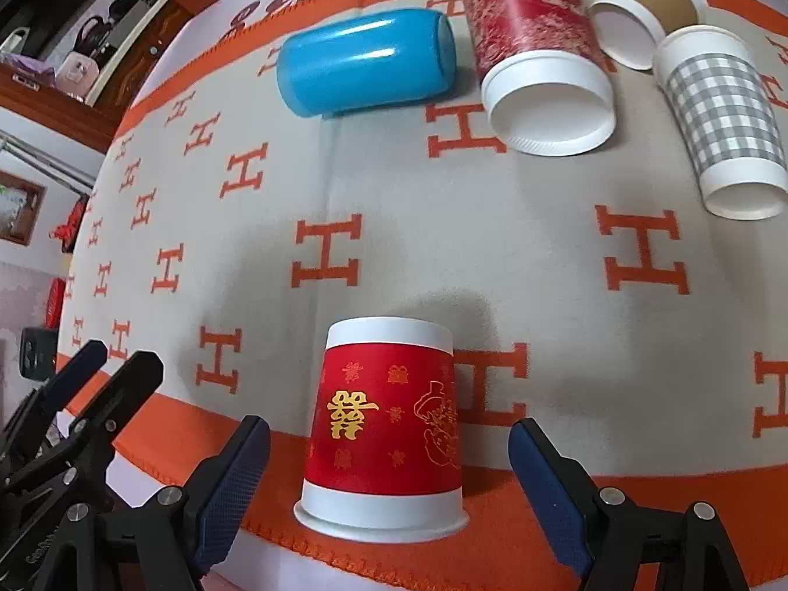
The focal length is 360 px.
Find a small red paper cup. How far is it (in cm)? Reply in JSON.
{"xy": [381, 433], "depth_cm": 11.6}
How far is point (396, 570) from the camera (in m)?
0.163
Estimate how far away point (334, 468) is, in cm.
11.5
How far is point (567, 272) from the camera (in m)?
0.154
